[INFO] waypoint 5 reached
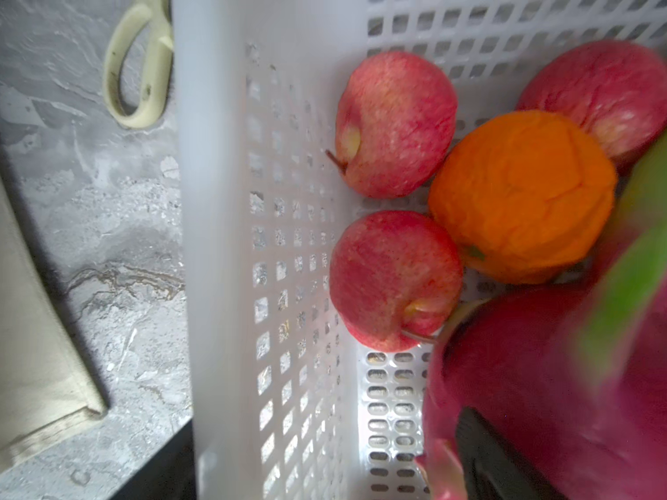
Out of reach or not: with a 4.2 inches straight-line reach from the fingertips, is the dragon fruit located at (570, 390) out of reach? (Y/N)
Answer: N
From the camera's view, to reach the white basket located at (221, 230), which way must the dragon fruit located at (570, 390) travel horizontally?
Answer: left
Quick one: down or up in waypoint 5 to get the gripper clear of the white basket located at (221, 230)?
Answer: down
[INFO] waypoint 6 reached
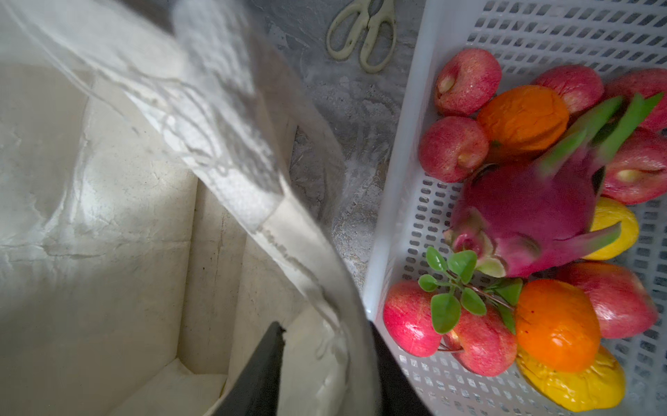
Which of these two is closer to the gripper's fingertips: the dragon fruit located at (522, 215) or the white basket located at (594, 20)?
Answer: the dragon fruit
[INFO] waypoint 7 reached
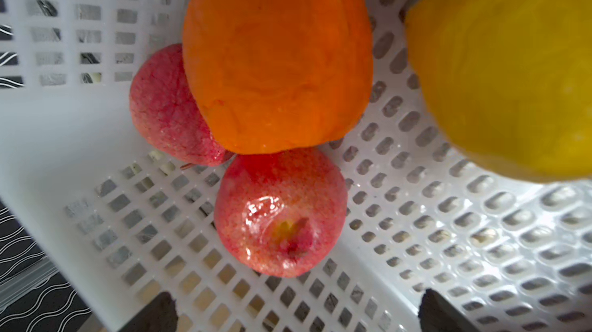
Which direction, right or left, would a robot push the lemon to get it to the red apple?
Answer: left
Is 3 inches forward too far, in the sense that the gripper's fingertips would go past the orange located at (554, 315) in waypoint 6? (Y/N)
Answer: Y
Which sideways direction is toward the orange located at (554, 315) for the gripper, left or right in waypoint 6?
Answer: right
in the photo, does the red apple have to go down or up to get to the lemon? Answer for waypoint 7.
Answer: up
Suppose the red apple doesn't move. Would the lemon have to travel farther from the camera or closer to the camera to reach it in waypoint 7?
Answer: farther
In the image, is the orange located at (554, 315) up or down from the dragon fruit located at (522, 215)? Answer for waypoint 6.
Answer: down
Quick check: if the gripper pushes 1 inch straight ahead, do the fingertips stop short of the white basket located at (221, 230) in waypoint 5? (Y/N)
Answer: N
